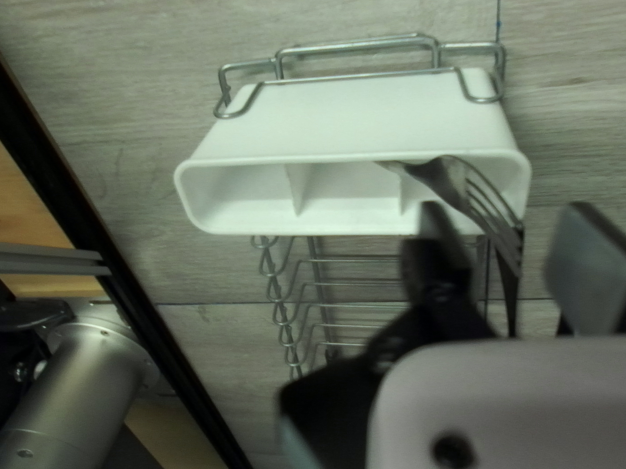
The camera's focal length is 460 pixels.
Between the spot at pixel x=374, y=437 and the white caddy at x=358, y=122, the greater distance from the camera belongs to the white caddy at x=358, y=122.
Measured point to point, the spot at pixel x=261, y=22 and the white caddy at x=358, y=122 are 10.2 centimetres apart.
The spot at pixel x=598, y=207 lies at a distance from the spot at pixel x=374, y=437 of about 30.1 centimetres.
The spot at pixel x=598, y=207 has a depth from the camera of 31.1 centimetres.
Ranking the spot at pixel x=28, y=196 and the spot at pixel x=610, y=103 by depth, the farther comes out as the spot at pixel x=28, y=196.
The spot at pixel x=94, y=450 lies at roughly 43.7 centimetres from the camera.
